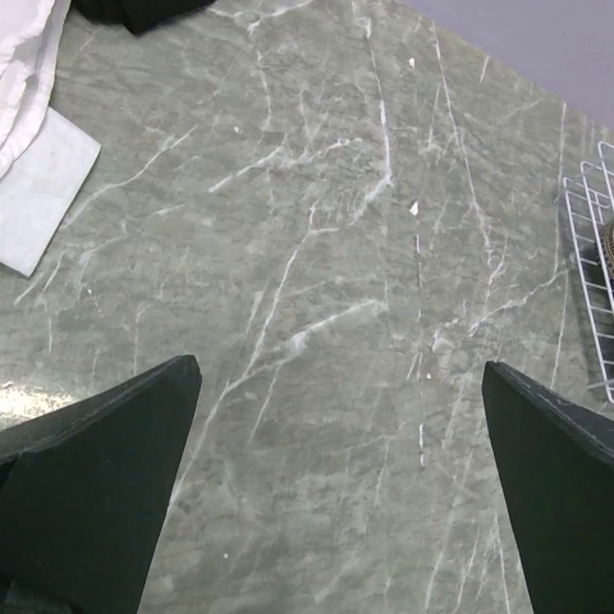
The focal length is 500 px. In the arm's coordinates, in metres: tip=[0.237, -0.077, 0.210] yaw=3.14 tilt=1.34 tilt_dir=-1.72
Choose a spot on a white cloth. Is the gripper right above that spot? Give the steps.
White cloth: pixel (12, 224)
Where the gripper would land: (178, 449)
Offset right in the image: about -0.115 m
Offset up in the image: about 0.114 m
Image right, in the arm's axes = (cos(yaw), sin(yaw)) = (cos(3.14), sin(3.14)) = (-1.000, 0.002)
Image up, in the arm's axes = (-sin(yaw), cos(yaw)) = (-0.002, -1.000)
Move = offset right * image right + offset up * image up = -0.115 * (-1.000, 0.002) + 0.114 * (-0.002, -1.000) = (0.115, -0.114) m
Target = tip + move = (0.237, -0.077) + (0.115, -0.114) = (0.352, -0.191) m
Length of the move = sqrt(0.115^2 + (-0.114)^2) = 0.162 m
Lined up (within 0.02 m)? 0.162 >= 0.02, so no
